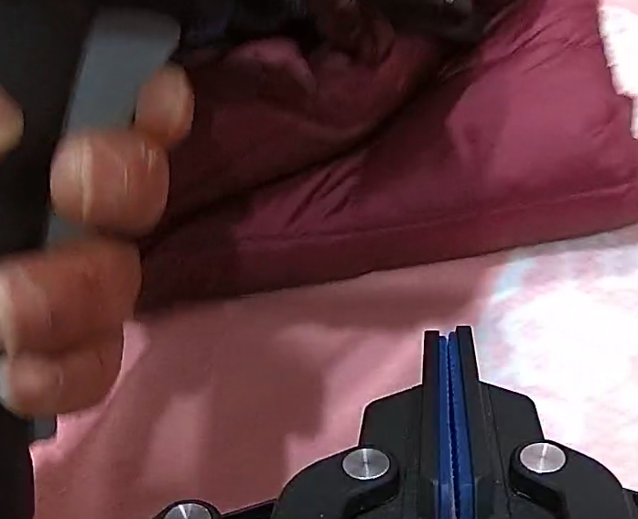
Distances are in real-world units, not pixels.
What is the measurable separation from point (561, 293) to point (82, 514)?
17.5 cm

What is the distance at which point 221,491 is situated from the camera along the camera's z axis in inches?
6.29

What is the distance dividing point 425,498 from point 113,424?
0.496 feet

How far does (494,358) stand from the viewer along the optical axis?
152 millimetres

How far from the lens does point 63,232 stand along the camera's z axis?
0.099 m

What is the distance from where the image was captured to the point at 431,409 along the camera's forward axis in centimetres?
9.5

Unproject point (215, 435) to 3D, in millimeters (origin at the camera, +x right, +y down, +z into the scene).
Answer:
(-35, 56, 174)

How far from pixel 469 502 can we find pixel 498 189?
10.5cm

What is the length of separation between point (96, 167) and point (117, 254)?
1.8 centimetres

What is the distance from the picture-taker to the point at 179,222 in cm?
20.4

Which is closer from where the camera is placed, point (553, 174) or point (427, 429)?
point (427, 429)

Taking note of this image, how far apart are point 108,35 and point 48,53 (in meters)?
0.013

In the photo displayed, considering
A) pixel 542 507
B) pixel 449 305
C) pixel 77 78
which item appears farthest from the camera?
pixel 449 305

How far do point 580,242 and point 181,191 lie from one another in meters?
0.131

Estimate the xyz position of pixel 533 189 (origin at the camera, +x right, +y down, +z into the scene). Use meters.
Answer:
(0.061, -0.020, 0.154)

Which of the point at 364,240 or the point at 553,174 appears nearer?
the point at 553,174

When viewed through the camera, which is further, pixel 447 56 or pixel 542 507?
pixel 447 56

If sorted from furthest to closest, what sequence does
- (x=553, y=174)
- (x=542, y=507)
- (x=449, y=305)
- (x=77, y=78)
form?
(x=449, y=305)
(x=553, y=174)
(x=77, y=78)
(x=542, y=507)

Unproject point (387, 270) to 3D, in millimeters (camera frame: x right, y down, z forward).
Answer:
(23, 4, 193)

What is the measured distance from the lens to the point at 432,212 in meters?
0.168

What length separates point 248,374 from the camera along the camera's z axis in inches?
7.33

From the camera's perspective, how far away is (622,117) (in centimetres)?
14.8

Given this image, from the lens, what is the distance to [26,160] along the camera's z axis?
3.58 inches
